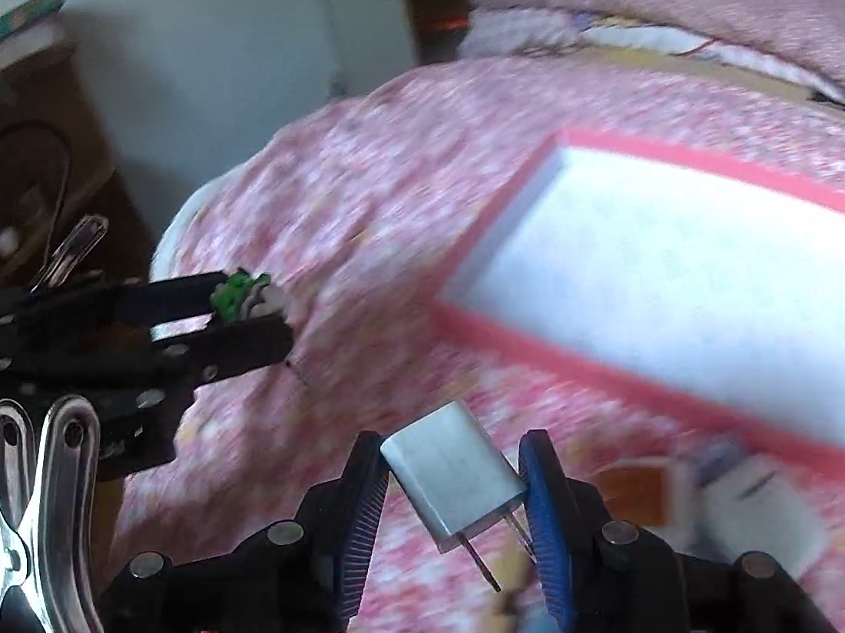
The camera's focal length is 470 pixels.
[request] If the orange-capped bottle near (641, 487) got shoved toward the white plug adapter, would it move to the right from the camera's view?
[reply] no
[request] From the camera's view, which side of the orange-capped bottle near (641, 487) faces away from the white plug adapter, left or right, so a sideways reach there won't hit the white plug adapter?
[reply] right
